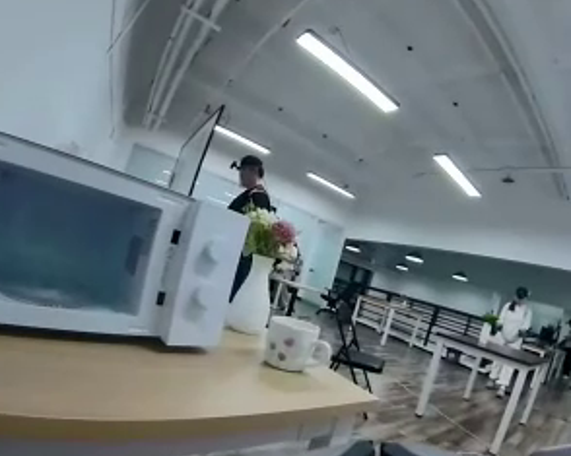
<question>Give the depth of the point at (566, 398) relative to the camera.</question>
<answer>Roughly 2.70 m</answer>
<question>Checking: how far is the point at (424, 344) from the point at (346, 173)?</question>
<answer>Roughly 3.83 m</answer>
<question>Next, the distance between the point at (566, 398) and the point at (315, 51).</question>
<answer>Roughly 5.95 m</answer>
